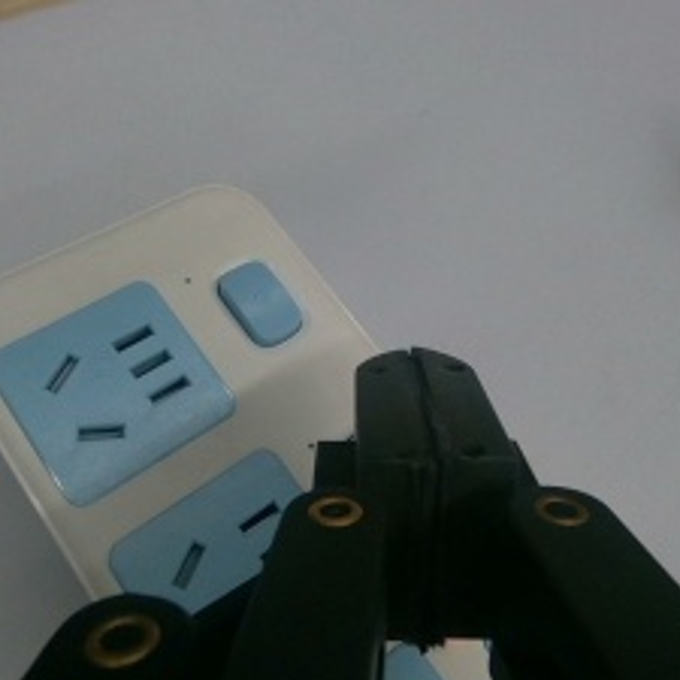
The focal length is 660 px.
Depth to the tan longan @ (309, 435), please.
The camera can't see the tan longan from here.
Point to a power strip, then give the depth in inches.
(161, 258), 5.3 in
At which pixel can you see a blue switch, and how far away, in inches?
(258, 303), 5.2 in
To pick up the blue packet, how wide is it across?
I can't tell, because I don't see any blue packet.
